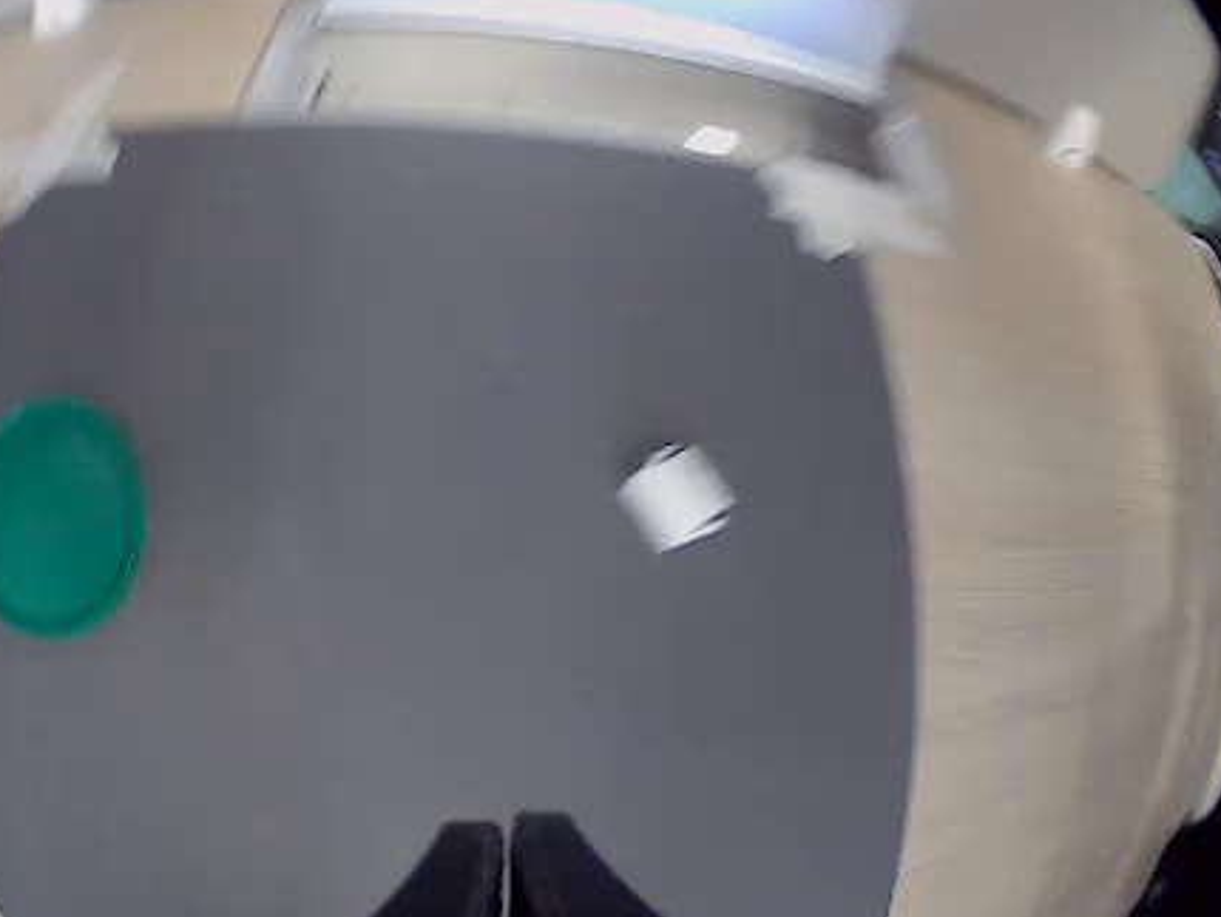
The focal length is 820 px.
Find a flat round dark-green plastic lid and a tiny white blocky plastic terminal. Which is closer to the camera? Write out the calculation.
Flat round dark-green plastic lid: at (52, 515), depth ≈ 22.1 cm
Tiny white blocky plastic terminal: at (680, 498), depth ≈ 24.7 cm
Comparison: 22.1 < 24.7
Closer to the camera: flat round dark-green plastic lid
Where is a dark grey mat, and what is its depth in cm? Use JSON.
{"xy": [381, 566], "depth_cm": 23.6}
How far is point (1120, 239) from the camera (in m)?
0.389
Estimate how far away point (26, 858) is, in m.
0.164
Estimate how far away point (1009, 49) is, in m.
0.343
